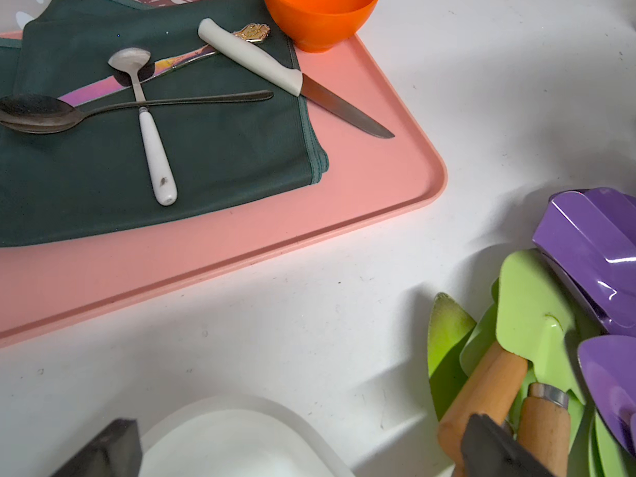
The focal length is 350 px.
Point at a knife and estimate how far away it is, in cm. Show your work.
Location: (241, 51)
Endpoints: (199, 26), (389, 138)
Size in the image = sqrt((389 - 199)**2 + (138 - 26)**2) = 221 px
Physical size ~ 19.8 cm
Depth = focal length * physical size / size in the image = 350 * 19.8 / 221 = 31.4 cm
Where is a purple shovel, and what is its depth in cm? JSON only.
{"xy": [578, 236], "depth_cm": 24.9}
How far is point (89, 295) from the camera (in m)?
0.220
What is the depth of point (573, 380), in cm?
20.8
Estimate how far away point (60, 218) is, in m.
0.234
